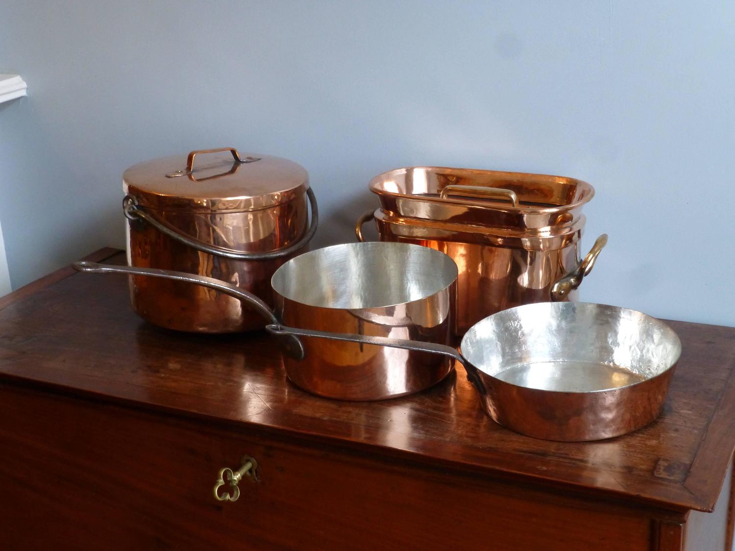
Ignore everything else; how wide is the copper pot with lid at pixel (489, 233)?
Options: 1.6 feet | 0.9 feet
0.9 feet
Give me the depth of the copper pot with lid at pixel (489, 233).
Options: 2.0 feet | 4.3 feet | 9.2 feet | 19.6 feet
4.3 feet
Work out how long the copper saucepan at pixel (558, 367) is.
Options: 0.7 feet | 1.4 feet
1.4 feet
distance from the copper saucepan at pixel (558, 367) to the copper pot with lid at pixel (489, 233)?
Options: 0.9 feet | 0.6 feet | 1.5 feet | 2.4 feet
0.6 feet
